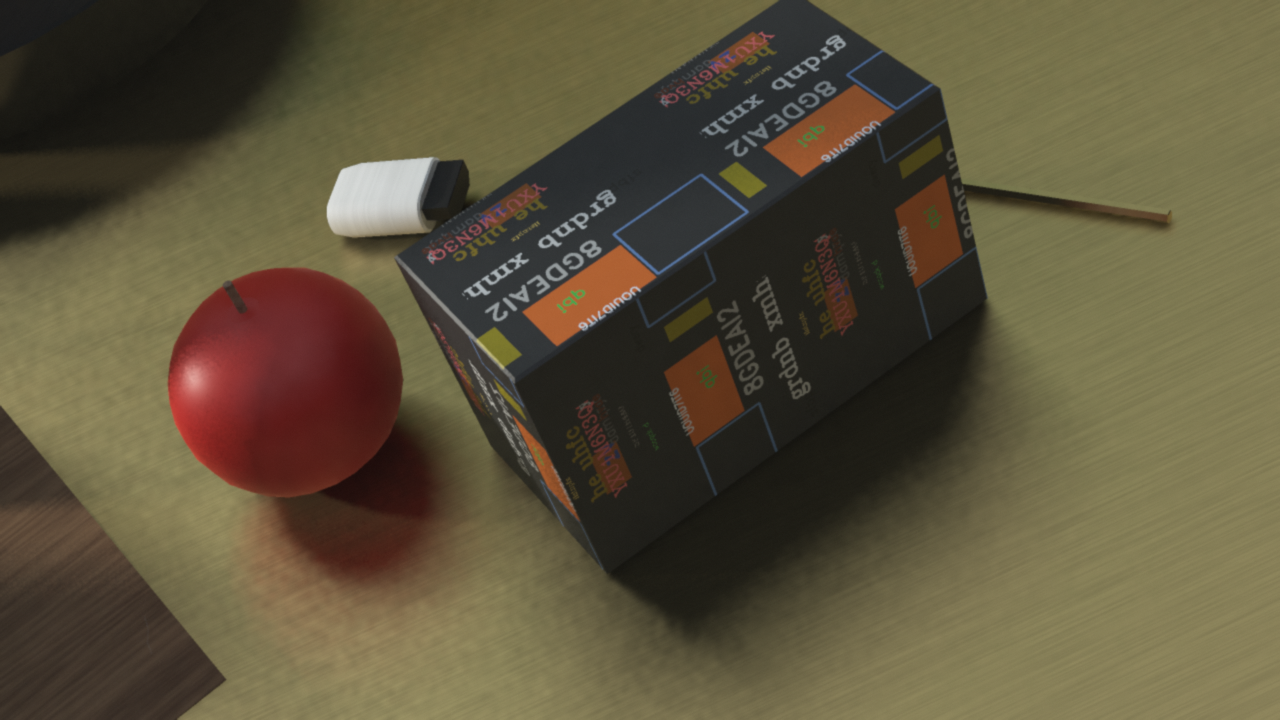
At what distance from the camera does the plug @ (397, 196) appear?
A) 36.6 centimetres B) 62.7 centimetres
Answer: B
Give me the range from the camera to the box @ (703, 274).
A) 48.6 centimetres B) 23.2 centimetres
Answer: A
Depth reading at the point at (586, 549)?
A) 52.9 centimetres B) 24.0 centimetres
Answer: A
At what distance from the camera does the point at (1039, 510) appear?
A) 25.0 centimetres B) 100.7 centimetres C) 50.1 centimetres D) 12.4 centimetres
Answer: C
